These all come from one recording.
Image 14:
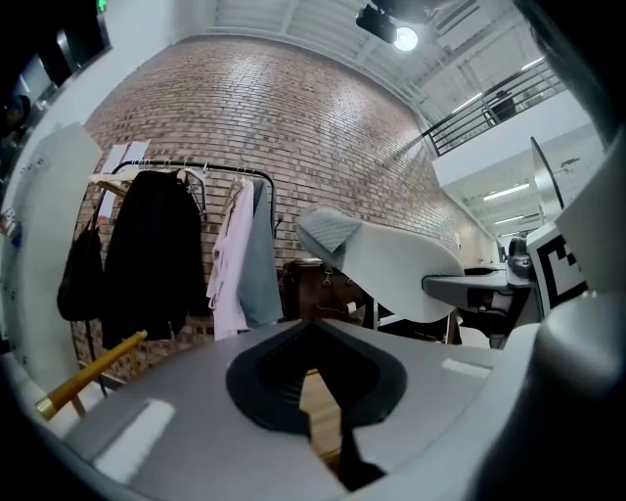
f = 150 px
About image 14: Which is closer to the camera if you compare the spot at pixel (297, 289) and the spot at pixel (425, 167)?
the spot at pixel (297, 289)
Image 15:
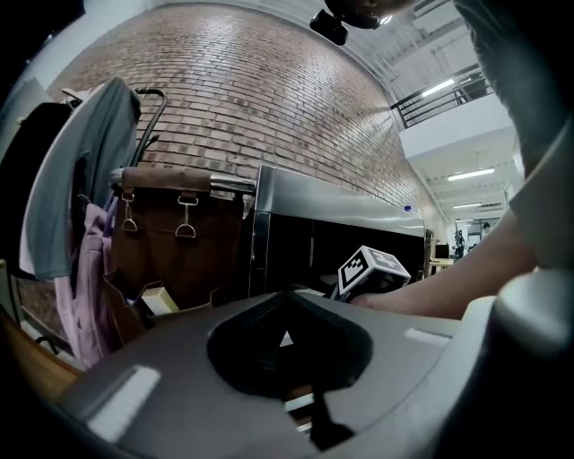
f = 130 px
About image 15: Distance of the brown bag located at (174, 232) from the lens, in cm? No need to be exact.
17 centimeters
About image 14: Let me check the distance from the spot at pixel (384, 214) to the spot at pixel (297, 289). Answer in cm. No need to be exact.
124 centimeters
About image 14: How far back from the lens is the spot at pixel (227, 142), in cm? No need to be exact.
87 centimeters
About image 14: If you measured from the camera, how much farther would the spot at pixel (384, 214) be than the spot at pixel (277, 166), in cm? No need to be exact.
38 centimeters
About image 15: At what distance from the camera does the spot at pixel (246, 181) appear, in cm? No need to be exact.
20 centimeters
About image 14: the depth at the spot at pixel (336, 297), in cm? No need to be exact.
55 centimeters
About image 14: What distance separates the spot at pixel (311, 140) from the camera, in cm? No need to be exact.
117 centimeters
